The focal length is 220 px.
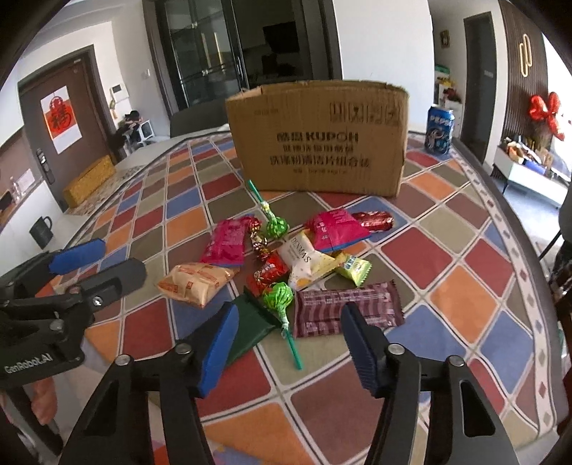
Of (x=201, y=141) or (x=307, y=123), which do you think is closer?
(x=307, y=123)

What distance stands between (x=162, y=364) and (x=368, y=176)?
288mm

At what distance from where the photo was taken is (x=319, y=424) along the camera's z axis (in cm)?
11.6

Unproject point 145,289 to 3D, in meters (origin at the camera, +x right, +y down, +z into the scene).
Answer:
(-0.179, 0.053, 0.230)

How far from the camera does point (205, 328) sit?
85 mm

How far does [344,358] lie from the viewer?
0.504 ft

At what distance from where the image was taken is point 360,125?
21.8 centimetres

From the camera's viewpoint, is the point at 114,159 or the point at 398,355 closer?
the point at 398,355

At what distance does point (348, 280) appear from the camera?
0.671 feet

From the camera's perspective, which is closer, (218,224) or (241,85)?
(218,224)

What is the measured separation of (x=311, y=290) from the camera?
0.196 m

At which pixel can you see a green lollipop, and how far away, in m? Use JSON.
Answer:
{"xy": [279, 295], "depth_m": 0.179}

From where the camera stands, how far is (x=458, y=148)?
40.6 cm

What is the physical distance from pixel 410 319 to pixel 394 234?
0.107 meters

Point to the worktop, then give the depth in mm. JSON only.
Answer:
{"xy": [461, 258], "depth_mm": 196}

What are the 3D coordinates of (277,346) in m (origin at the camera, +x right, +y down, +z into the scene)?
(-0.010, 0.082, 0.169)

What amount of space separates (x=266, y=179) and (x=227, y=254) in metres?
0.138

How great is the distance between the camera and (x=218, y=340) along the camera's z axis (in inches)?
3.20

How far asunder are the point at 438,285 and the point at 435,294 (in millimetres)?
11

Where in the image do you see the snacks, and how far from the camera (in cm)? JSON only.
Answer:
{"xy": [286, 265], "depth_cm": 20.2}
